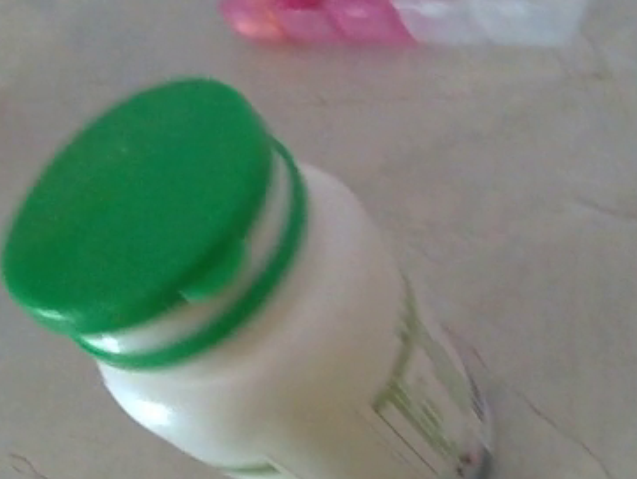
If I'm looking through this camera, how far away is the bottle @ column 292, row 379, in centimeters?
9 cm
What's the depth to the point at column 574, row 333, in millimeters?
165 mm
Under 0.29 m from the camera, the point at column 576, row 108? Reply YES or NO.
YES
